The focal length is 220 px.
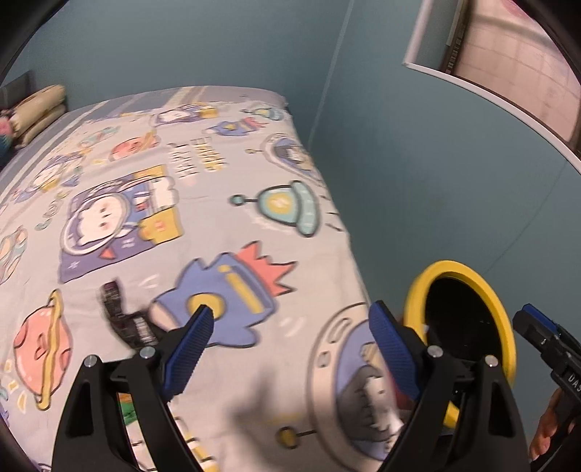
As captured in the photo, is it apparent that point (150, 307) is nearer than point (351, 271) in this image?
Yes

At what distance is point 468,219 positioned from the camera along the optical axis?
42.9cm

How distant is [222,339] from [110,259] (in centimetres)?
21.9

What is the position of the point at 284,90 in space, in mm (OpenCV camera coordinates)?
(-39, -1066, 1256)

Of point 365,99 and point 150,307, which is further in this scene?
point 365,99

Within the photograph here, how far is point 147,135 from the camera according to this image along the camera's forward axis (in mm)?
519

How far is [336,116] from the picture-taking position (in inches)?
45.59

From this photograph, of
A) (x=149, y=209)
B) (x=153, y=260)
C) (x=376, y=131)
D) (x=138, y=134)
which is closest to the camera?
(x=153, y=260)

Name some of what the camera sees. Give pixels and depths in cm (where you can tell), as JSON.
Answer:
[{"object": "bin", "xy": [468, 276], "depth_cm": 29.8}, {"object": "green packet", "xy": [127, 410]}, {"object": "dark wrapper", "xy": [125, 316]}, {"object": "bed", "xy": [203, 232], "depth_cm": 33.0}]

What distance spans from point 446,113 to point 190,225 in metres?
0.718

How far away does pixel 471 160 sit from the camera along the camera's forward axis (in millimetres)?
397

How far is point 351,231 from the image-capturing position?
103.5 centimetres

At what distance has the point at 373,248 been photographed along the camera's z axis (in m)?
0.857

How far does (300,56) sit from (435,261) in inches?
56.38

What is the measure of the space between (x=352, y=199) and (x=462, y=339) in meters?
0.822

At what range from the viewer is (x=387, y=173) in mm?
756

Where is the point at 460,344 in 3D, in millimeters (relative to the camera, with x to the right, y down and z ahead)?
(338, 194, 316)

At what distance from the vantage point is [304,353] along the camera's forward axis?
239 millimetres
